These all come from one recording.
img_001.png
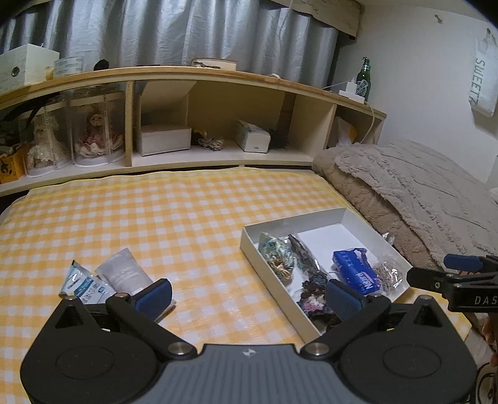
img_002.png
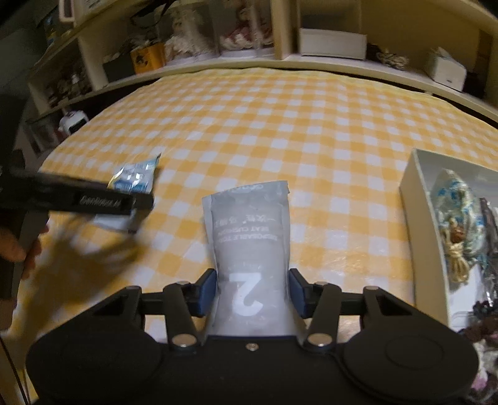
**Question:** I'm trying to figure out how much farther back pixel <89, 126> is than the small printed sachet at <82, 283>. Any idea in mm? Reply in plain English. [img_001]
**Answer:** Behind the small printed sachet at <82, 283>, at a greater camera distance, sits pixel <89, 126>, by 264 mm.

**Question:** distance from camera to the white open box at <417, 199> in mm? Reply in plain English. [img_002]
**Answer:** Seen from the camera, the white open box at <417, 199> lies at a depth of 168 mm.

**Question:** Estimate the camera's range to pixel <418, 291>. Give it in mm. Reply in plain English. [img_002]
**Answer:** Relative to the camera, pixel <418, 291> sits at a depth of 140 mm.

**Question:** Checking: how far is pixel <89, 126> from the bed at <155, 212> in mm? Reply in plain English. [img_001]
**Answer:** The distance from pixel <89, 126> to the bed at <155, 212> is 416 mm.

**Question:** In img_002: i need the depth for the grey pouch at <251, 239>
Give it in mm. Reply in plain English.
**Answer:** From where the picture was taken, the grey pouch at <251, 239> is about 139 mm away.

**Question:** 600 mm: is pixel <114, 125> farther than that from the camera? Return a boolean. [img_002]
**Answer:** false

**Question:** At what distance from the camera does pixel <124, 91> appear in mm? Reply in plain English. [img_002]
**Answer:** Along the camera's viewing axis, pixel <124, 91> is 621 mm out.

